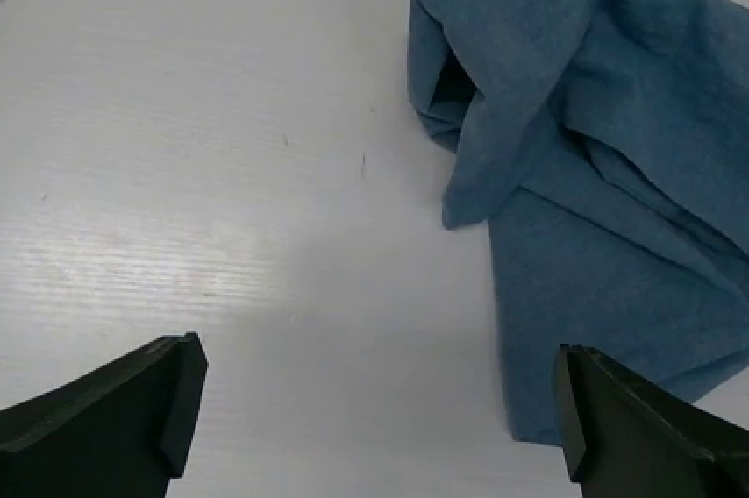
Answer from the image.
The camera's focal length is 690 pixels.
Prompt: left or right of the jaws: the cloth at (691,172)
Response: Right.

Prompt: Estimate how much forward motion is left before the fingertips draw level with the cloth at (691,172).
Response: 210 millimeters.

